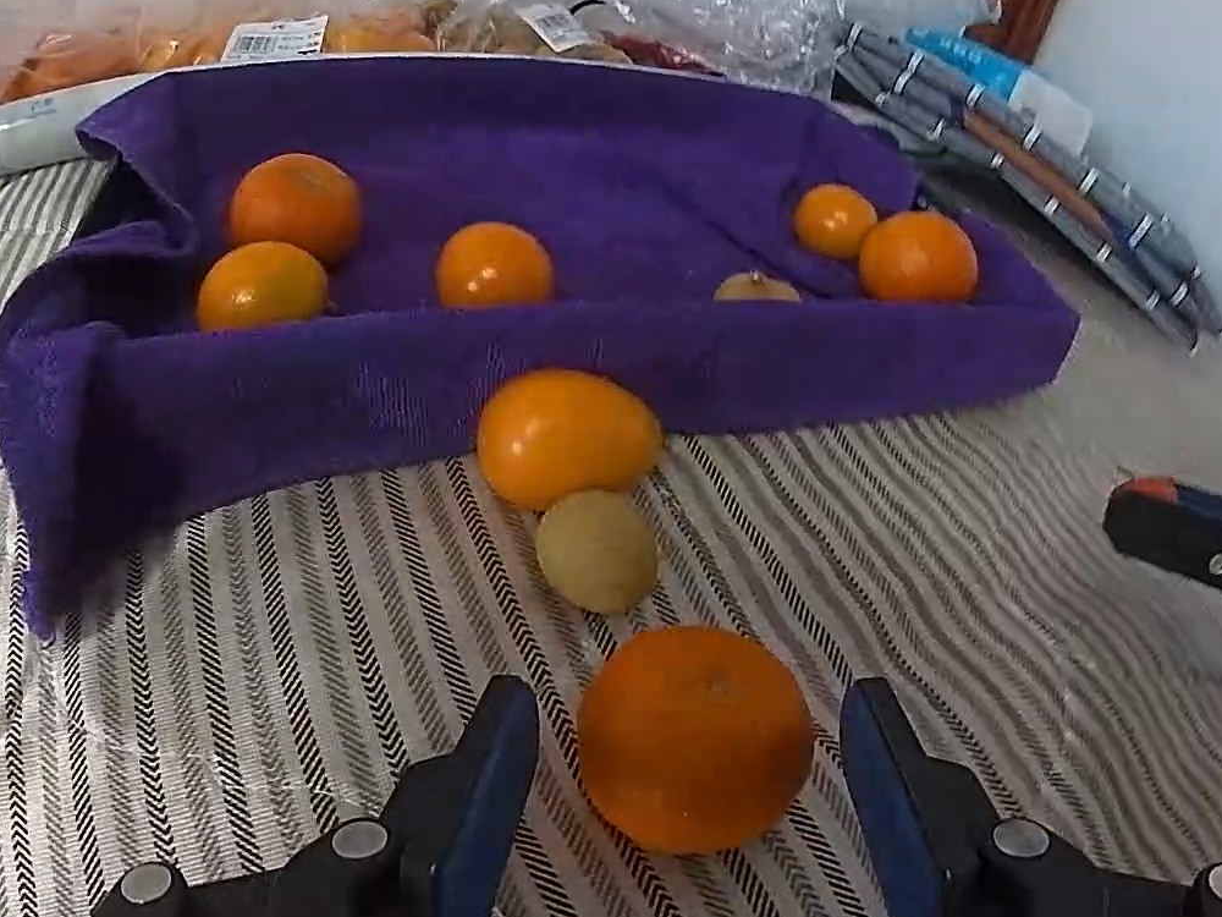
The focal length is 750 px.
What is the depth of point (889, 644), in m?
0.17
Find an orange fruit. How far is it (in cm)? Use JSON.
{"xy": [566, 438], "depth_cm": 15.3}
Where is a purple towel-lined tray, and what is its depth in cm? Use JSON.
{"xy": [517, 374], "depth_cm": 16.2}
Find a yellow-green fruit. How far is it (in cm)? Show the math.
Pixel: (596, 550)
Opposite edges: (582, 492), (611, 616)
Apparent size = sqrt((611 - 582)^2 + (616 - 492)^2) = 127 px
Real size ≈ 2.5 cm
Distance = focal length * real size / apparent size = 750 * 2.5 / 127 = 14.8 cm
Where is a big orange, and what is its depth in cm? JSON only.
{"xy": [697, 735], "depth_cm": 10.9}
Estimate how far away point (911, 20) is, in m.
0.37
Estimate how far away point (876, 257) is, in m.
0.25
